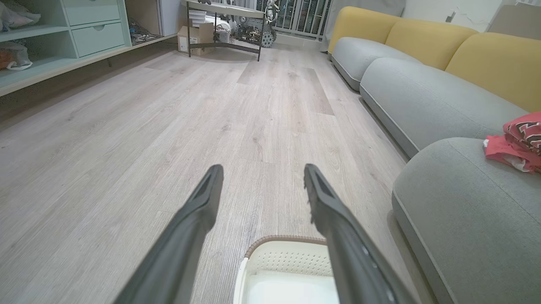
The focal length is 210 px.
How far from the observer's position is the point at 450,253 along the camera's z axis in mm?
437

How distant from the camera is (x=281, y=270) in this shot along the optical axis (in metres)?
0.469

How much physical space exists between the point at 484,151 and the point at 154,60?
215.5 centimetres

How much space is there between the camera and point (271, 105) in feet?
4.496

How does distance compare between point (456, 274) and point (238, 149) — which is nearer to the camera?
point (456, 274)

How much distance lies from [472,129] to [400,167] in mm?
337

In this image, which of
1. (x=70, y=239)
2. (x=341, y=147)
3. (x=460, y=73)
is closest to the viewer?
(x=70, y=239)

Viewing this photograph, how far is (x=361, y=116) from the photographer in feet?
4.738

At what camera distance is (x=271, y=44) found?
122.21 inches

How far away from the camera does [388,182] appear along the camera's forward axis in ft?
2.907

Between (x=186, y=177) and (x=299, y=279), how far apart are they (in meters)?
0.503

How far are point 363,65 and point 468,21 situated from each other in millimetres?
1127

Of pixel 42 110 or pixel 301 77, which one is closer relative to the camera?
pixel 42 110

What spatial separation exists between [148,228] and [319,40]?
12.876 feet

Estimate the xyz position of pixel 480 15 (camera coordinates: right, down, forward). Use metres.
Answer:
(1.832, -1.115, 1.641)

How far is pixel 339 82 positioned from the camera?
6.796 feet

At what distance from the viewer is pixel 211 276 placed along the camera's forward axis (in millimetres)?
492

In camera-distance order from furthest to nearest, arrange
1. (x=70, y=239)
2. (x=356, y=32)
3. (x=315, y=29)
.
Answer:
1. (x=315, y=29)
2. (x=356, y=32)
3. (x=70, y=239)

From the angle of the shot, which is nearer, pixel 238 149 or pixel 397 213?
pixel 397 213

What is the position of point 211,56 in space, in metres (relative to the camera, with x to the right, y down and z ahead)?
(-0.603, -0.934, 2.161)

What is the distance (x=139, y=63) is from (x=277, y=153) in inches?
59.35

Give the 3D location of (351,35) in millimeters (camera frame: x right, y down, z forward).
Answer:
(1069, -1410, 2610)

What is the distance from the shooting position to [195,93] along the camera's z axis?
53.21 inches
